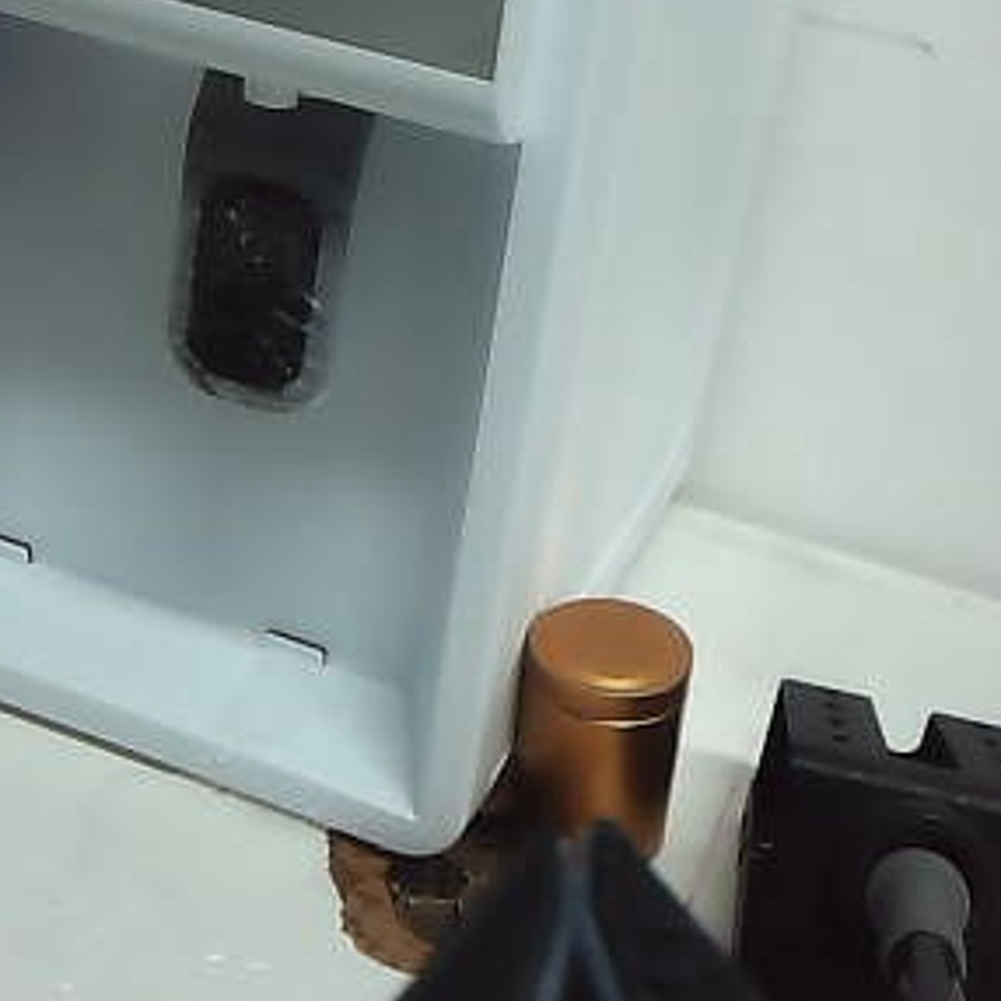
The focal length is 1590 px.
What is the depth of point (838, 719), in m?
0.420
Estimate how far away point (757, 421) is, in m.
0.629
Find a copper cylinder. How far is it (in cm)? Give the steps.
Location: (607, 659)
Edges: (521, 708), (676, 735)
Size in pixels = √((676 − 521)² + (735 − 708)²) = 157 px
Real size ≈ 4.3 cm
Depth = focal length × real size ÷ size in pixels = 1590 × 4.3 ÷ 157 = 43.5 cm
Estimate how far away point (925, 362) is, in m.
0.597
